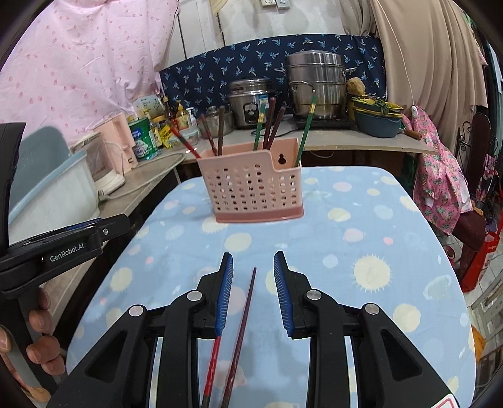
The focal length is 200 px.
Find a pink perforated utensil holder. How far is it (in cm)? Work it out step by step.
Pixel: (256, 188)
Endpoints: (206, 188), (301, 177)
Span in the image = sqrt((301 - 206)**2 + (188 - 177)**2) = 96 px
Physical span ~ 17.9 cm
Distance = focal length * physical span / span in the image = 200 * 17.9 / 96 = 37.3 cm
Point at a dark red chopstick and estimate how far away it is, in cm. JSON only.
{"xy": [244, 323], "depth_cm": 22.4}
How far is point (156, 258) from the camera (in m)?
0.349
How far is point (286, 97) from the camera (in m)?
1.026
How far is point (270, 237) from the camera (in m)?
0.347
